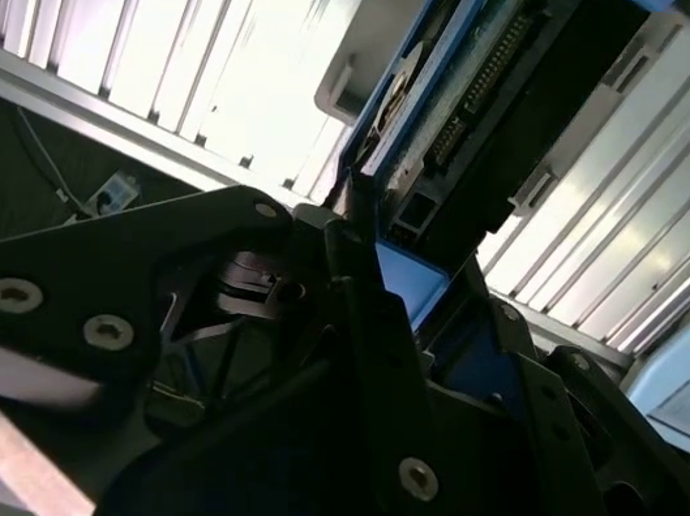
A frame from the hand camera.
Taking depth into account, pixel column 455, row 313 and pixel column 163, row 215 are 7.4 centimetres apart.
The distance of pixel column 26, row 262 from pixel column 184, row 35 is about 36.9 centimetres.
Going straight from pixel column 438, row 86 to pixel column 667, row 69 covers 36.0 centimetres.
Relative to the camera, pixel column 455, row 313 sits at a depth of 13.0 centimetres.
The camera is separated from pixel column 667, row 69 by 39.1 centimetres.
